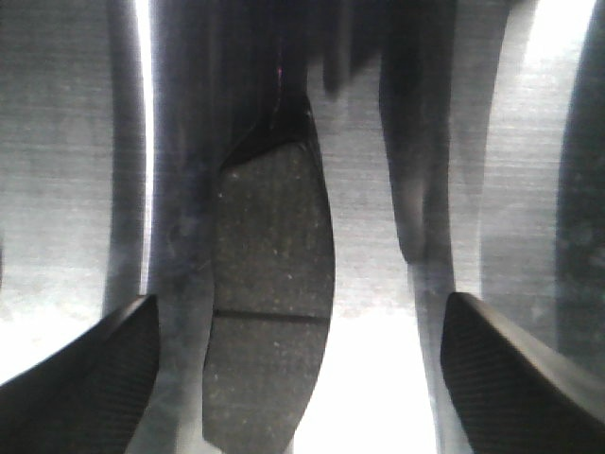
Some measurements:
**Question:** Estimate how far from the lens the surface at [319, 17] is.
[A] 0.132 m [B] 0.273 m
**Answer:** A

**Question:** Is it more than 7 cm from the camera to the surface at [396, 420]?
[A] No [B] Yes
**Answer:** B

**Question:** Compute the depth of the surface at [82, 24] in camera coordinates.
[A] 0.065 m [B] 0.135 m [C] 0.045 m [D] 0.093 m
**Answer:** B

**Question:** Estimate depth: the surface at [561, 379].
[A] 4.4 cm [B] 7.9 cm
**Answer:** B

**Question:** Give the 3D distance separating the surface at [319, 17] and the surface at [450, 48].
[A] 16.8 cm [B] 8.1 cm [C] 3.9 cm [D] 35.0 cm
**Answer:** C

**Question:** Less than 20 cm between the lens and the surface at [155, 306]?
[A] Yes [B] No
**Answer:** A

